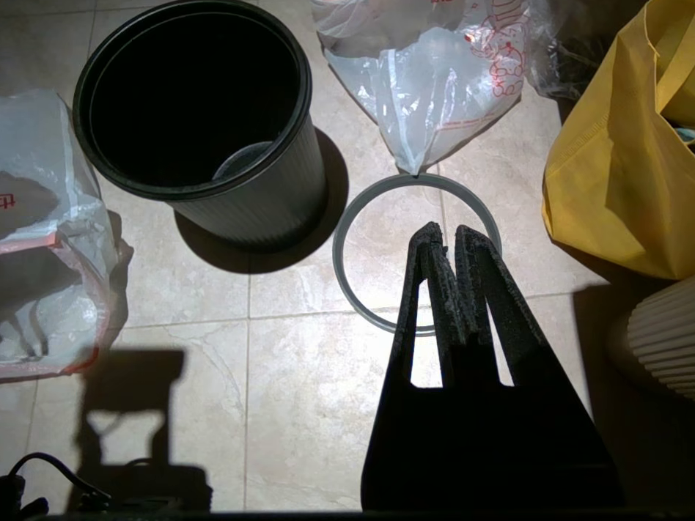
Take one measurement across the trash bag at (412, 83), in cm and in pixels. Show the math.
Actual size ≈ 29.1 cm
Edges: (343, 83), (522, 83)
Size in pixels = 522 - 343 = 179 px
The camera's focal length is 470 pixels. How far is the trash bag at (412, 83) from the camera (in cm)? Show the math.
Depth = focal length * actual size / size in pixels = 470 * 29.1 / 179 = 76.4 cm
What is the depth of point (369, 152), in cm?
77.1
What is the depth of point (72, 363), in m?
0.666
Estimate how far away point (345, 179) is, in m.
0.756
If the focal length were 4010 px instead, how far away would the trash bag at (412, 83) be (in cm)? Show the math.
Depth = focal length * actual size / size in pixels = 4010 * 29.1 / 179 = 651.9 cm
